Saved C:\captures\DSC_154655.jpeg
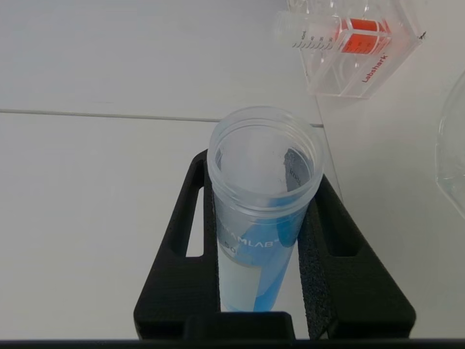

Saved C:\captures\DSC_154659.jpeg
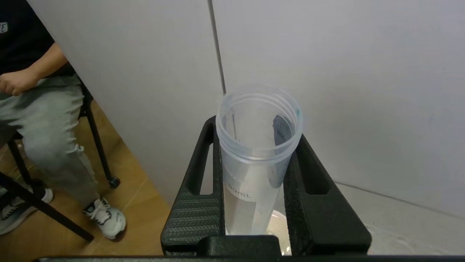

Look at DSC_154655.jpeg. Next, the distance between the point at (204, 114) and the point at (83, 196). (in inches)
around 7.3 inches

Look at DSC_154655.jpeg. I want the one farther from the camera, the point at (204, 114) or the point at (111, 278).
the point at (204, 114)

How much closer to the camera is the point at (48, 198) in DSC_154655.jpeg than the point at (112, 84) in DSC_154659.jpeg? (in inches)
7.8 inches

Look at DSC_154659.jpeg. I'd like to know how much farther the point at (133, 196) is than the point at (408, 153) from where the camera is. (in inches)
around 38.9 inches

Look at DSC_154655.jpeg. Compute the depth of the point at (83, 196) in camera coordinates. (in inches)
around 13.6 inches

